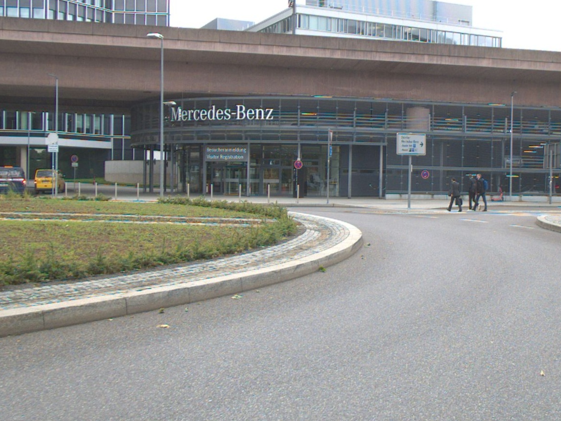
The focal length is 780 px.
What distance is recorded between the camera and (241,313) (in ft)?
28.8

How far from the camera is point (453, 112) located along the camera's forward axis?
237ft

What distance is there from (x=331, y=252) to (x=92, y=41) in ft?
157

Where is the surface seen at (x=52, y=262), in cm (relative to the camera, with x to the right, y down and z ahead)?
(-268, 58, 949)

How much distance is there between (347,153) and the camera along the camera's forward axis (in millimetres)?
62733

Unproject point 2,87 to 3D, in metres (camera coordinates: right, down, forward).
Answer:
(-21.06, -8.92, 61.34)

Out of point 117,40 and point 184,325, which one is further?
point 117,40

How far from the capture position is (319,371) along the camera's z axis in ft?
20.8

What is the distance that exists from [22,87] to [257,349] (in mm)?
58662

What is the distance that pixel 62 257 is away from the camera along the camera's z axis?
11.1 meters

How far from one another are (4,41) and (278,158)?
2927cm

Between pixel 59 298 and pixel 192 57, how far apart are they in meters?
53.2

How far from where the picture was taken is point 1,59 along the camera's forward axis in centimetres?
6043

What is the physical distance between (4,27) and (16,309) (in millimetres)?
52745

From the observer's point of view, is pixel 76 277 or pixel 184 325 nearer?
pixel 184 325

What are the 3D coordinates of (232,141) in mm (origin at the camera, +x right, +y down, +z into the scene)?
(-3595, -4978, 59636)

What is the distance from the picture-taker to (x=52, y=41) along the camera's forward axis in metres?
56.9

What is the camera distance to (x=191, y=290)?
29.4 feet

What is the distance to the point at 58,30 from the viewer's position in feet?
186

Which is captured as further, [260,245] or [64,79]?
[64,79]

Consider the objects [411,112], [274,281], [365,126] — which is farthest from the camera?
[365,126]

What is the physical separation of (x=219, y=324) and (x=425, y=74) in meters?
59.7

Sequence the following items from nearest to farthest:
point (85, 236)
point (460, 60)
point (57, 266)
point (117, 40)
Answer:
point (57, 266)
point (85, 236)
point (117, 40)
point (460, 60)
